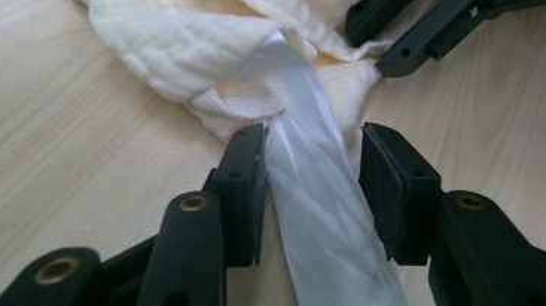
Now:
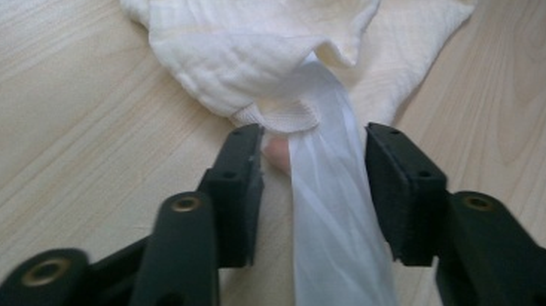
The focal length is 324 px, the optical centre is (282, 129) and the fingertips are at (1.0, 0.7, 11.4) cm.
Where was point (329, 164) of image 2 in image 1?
[306, 149]
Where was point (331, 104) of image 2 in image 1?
[299, 86]
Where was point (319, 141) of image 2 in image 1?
[290, 126]
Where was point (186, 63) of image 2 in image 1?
[134, 42]
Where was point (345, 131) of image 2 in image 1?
[319, 114]
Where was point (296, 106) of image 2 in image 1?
[261, 89]
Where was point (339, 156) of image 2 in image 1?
[316, 141]
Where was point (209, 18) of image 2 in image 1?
out of view
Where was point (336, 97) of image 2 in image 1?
[305, 78]
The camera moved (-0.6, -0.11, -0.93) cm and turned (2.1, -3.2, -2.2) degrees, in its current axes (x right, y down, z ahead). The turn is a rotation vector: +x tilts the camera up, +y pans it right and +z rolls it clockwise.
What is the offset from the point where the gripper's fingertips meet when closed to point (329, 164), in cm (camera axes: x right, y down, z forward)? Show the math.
In image 1: (306, 149)
Lens distortion: small
With the camera's turn undone = (306, 149) rotated by (-2.1, 3.2, 2.2) degrees = (323, 162)
Disparity in x = 323 - 329 = -6 px, too small to triangulate
Estimated depth ≈ 10.1 cm
Right of the camera = (x - centre x) * depth / focal length = (329 - 282) * 10.1 / 324 = 1.5 cm
Down from the camera = (y - centre y) * depth / focal length = (164 - 129) * 10.1 / 324 = 1.1 cm
Offset = (right, down, depth) - fingertips = (1.5, 1.1, 10.1) - (1.0, 0.7, 11.4) = (0.5, 0.4, -1.3) cm
Between the fingers? yes
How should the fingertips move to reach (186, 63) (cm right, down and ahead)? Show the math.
In image 1: (134, 42)
Lens distortion: small
With the camera's turn undone = (134, 42) rotated by (-2.1, 3.2, 2.2) degrees = (160, 51)
Disparity in x = 160 - 186 = -26 px
Pixels from centre = 160 - 282 = -122 px
Depth = (focal length * move right - pixels from centre * move ahead) / disparity = (324 * (-0.6) - (-122) * (-0.93)) / (-26) = (-194.4 - 113.46) / (-26) = -307.86 / (-26) = 11.8 cm
Right of the camera = (x - centre x) * depth / focal length = (186 - 282) * 11.8 / 324 = -3.5 cm
Down from the camera = (y - centre y) * depth / focal length = (63 - 129) * 11.8 / 324 = -2.4 cm
Offset = (right, down, depth) - fingertips = (-3.5, -2.4, 11.8) - (1.0, 0.7, 11.4) = (-4.5, -3.1, 0.4) cm
Between the fingers? no
